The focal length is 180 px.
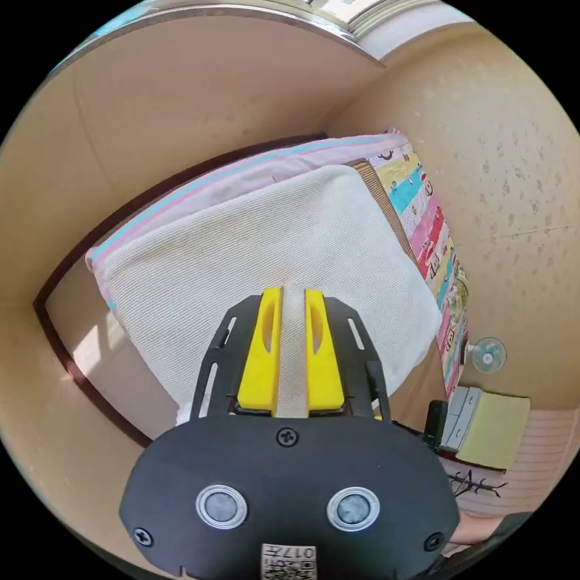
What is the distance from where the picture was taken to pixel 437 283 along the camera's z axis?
2.807 feet

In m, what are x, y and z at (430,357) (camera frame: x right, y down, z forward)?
(0.811, 0.390, 0.822)

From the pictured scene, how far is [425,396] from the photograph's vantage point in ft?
2.709

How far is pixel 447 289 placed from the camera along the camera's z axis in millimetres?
969

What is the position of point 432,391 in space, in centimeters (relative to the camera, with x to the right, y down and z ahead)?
(94.6, 67.0, 87.3)

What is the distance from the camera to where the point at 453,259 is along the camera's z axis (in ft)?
3.427

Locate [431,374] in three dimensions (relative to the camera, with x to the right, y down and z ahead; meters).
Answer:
(0.874, 0.517, 0.847)

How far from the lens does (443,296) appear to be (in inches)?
36.65

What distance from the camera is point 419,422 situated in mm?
820

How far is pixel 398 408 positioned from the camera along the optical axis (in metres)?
0.676

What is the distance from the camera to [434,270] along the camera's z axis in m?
0.837

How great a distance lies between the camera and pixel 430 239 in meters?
0.837
